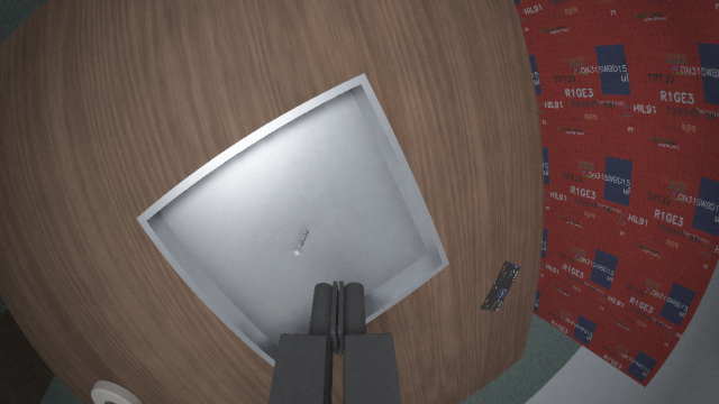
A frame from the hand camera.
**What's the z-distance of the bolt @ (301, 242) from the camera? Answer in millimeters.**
241mm

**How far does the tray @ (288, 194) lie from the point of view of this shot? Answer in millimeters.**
231mm

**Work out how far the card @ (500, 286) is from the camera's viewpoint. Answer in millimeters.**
376mm

